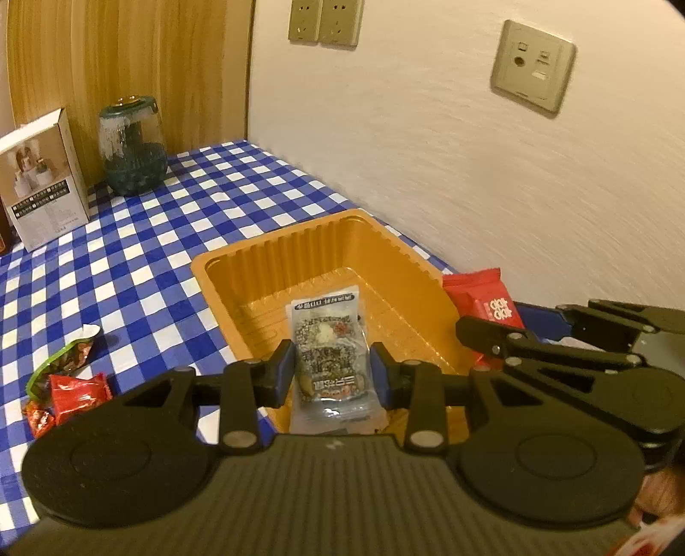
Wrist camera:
### In the actual world, the point at (325, 421) is how far from the point at (585, 415)? Give it in inches. A rough figure will do. Leave out the unit.
4

### In the actual world, the point at (260, 14) is how far from the point at (120, 241)? Give it in inches. A rough figure will do. Leave out the unit.
20

### In the actual world, the point at (322, 398) is how far from the point at (472, 480)? Give it in inches. A rough figure will do. Leave out the unit.
4

### Of the point at (472, 480) and the point at (260, 14), which one is farther from the camera?
point at (260, 14)

### What depth would a depth sensor at the camera report for the point at (585, 415)? Give it in inches. A rough figure will do. Leave out the unit.
2

### Which has the larger depth value, the point at (120, 241) or the point at (322, 398)?
point at (120, 241)

